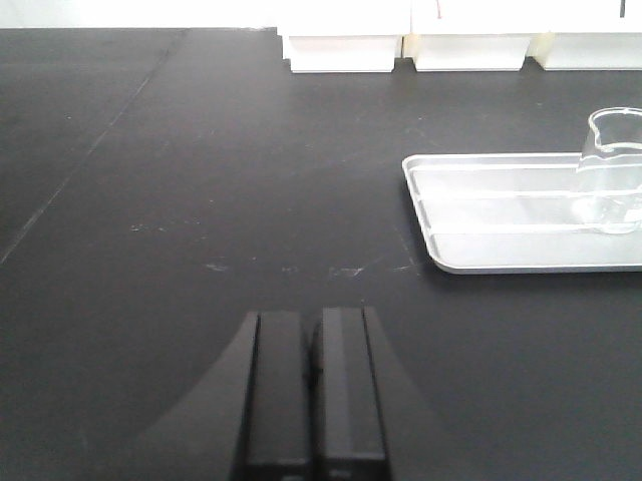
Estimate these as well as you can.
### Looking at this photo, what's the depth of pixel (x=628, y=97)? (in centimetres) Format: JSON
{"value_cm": 54.4}

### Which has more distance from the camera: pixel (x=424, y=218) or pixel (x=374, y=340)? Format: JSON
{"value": "pixel (x=424, y=218)"}

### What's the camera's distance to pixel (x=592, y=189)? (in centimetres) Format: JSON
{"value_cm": 34.2}

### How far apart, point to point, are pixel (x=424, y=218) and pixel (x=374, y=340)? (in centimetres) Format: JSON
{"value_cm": 27.5}

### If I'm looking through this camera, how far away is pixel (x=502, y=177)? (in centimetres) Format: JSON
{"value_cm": 40.8}

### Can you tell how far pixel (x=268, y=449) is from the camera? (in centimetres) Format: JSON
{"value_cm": 7.6}

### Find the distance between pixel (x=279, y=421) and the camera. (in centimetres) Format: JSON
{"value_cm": 8.2}

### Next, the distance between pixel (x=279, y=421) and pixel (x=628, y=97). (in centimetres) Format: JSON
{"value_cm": 60.6}

